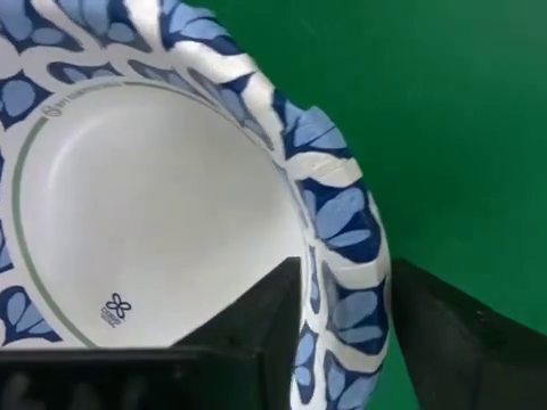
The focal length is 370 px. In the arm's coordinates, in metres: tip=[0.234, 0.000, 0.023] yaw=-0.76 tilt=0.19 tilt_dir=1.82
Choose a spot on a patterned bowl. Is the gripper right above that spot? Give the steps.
Patterned bowl: pixel (117, 117)
Where the gripper would land: (346, 273)
Offset right in the picture ≈ -0.083 m
Offset up in the picture ≈ 0.045 m
Picture right, in the arm's axes = (cos(yaw), sin(yaw)) = (cos(-0.76), sin(-0.76)) = (0.725, -0.689)
Picture up, in the arm's axes = (-sin(yaw), cos(yaw)) = (0.689, 0.725)
Move = offset right × picture right + offset up × picture up = -0.083 × (0.725, -0.689) + 0.045 × (0.689, 0.725) = (-0.029, 0.090) m
Target = tip + move = (0.234, 0.000) + (-0.029, 0.090) = (0.205, 0.090) m
Length of the move = √((-0.029)² + 0.090²) = 0.095 m
Lined up (within 0.02 m)? 0.095 ≥ 0.02, so no
